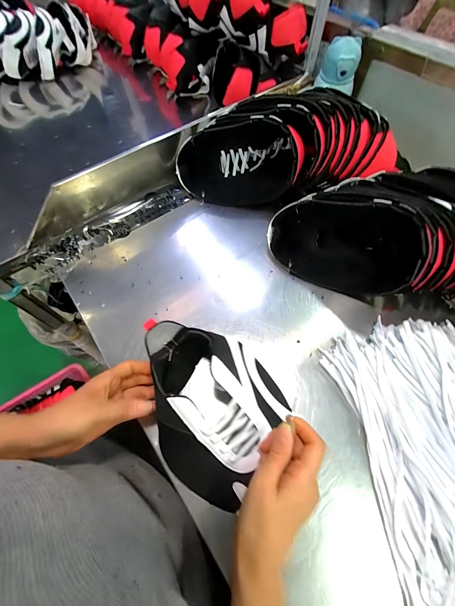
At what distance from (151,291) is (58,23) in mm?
998

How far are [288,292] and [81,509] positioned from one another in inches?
14.74

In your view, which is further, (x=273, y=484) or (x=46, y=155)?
(x=46, y=155)

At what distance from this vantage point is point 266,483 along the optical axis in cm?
23.5

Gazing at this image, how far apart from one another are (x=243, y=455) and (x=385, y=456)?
17.5 centimetres

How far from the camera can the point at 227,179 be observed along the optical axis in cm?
55.3

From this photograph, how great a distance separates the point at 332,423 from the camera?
13.80 inches

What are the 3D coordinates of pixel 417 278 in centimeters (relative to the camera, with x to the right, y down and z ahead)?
(26.5, -3.4, 36.0)

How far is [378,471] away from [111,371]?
34.8cm

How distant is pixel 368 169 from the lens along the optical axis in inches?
18.58

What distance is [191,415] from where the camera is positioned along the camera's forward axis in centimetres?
28.3

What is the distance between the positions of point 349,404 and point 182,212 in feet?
1.506

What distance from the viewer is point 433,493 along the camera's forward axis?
289mm

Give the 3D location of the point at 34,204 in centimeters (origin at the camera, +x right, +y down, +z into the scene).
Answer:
(-42.9, -22.0, 57.5)

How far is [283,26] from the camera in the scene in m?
0.542

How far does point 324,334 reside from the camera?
1.328 ft

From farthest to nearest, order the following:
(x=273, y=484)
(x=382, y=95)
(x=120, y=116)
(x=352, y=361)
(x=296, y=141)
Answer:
1. (x=120, y=116)
2. (x=382, y=95)
3. (x=296, y=141)
4. (x=352, y=361)
5. (x=273, y=484)

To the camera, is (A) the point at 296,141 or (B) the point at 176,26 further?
(B) the point at 176,26

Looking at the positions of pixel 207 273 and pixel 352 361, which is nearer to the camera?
pixel 352 361

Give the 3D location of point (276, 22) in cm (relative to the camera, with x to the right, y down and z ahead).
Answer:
(10.2, -58.0, 53.5)

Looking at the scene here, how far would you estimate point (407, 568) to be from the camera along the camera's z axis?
0.274 m

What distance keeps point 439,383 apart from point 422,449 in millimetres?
87

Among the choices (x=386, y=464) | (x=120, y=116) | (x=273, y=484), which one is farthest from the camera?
(x=120, y=116)
